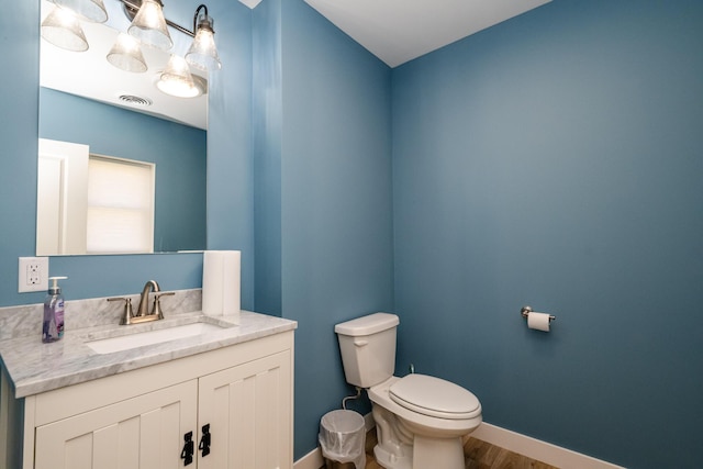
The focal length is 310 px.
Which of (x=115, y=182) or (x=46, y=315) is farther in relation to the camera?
(x=115, y=182)

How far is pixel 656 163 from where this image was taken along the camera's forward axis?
150 cm

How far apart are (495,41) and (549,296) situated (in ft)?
5.19

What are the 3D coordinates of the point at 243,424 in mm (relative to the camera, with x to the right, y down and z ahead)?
(-384, 674, 1108)

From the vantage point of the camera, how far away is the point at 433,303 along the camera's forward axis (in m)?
2.19

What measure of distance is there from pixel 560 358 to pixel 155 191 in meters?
2.24

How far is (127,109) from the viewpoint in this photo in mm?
1350

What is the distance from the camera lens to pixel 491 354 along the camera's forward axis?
6.34ft

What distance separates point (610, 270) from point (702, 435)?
77cm

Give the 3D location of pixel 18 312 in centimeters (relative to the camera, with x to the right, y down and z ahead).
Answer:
(-112, 26, 105)

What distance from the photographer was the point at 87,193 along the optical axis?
4.04 ft

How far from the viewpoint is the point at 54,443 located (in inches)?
29.0

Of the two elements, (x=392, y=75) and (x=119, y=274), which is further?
(x=392, y=75)

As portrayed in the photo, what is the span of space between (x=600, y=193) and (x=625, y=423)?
1145 millimetres

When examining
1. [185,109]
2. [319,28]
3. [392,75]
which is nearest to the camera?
[185,109]

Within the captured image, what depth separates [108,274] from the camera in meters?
1.26

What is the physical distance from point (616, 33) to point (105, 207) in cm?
255

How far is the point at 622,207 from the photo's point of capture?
157 cm

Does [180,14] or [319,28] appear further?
[319,28]

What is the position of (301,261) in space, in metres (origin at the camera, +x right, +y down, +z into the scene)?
(-0.27, 0.15, 1.68)

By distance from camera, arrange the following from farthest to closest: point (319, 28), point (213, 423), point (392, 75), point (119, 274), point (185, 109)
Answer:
point (392, 75) → point (319, 28) → point (185, 109) → point (119, 274) → point (213, 423)

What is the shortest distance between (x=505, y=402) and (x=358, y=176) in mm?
1662

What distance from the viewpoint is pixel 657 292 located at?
58.3 inches
